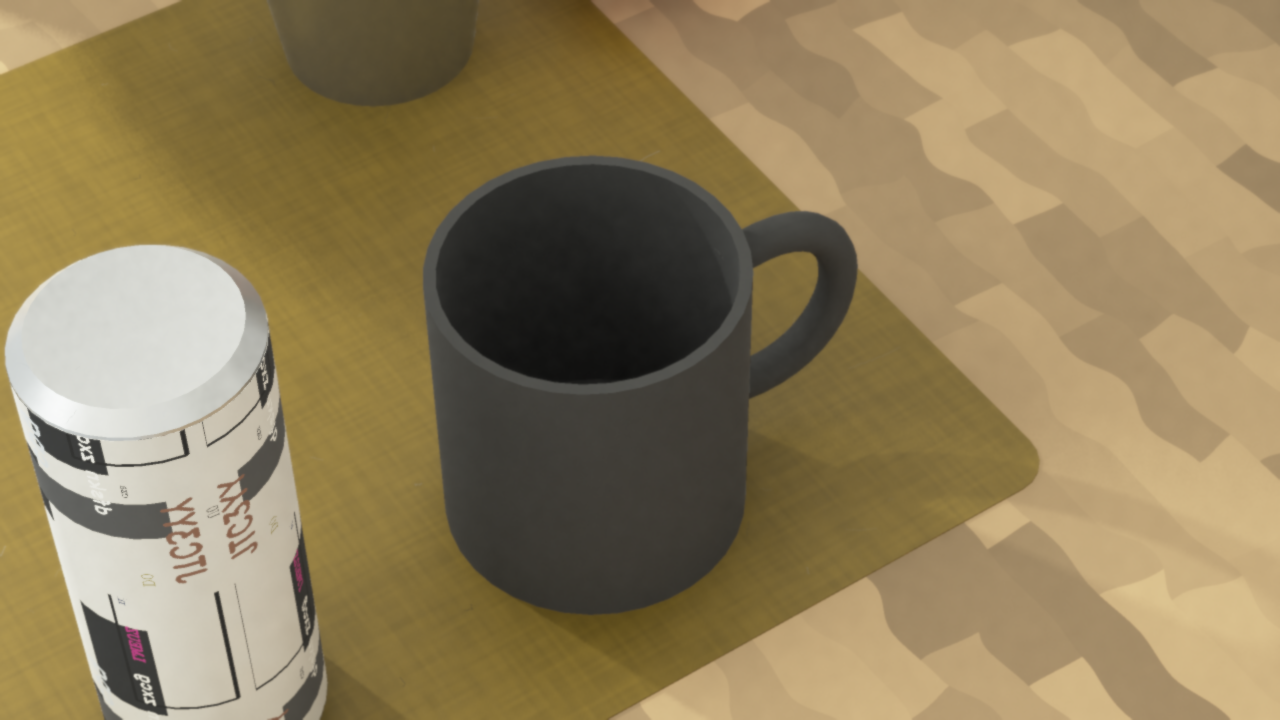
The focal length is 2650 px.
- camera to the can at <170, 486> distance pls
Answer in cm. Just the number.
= 53.3
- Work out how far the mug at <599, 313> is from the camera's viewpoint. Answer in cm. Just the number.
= 67.9
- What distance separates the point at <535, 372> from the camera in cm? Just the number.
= 69.0
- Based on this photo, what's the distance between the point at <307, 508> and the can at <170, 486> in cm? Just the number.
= 14.2
